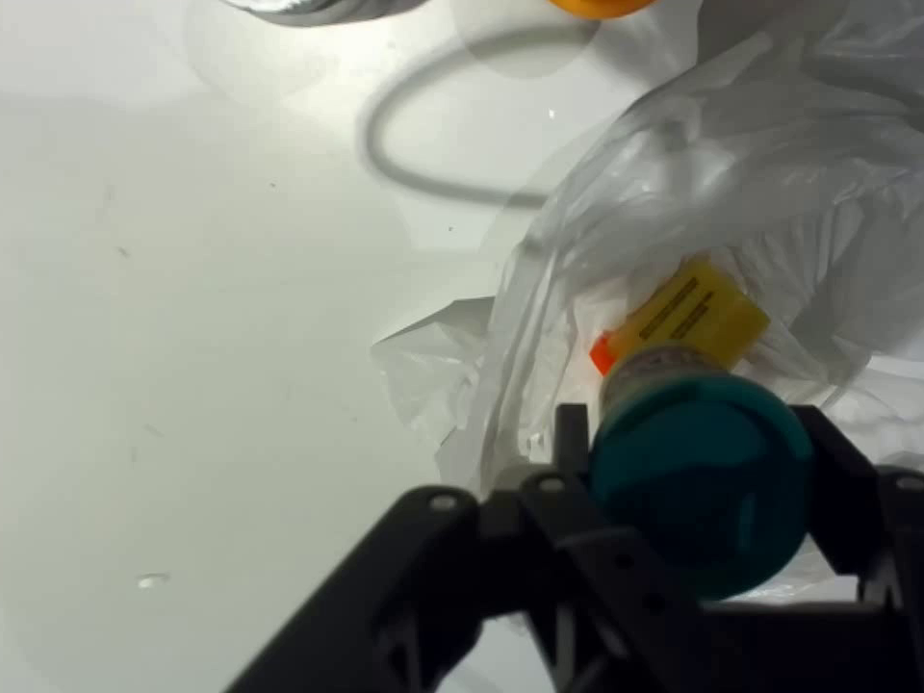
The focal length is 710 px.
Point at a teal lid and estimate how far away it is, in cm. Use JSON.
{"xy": [700, 449], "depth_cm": 14.5}
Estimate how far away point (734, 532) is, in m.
0.14
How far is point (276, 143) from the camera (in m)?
0.26
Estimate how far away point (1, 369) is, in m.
0.29
